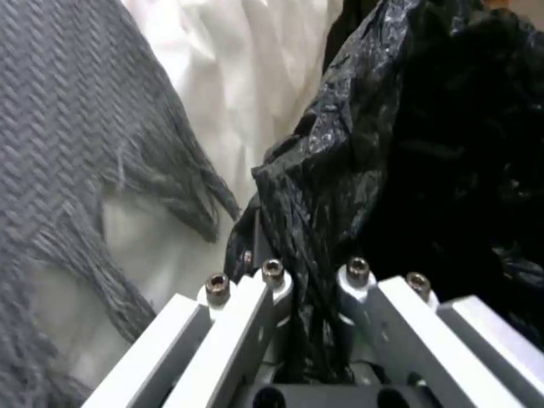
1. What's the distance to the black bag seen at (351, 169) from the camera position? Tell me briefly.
Maybe 119 millimetres.
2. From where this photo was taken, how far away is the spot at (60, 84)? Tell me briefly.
About 158 millimetres from the camera.
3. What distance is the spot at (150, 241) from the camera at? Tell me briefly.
Maybe 192 millimetres.
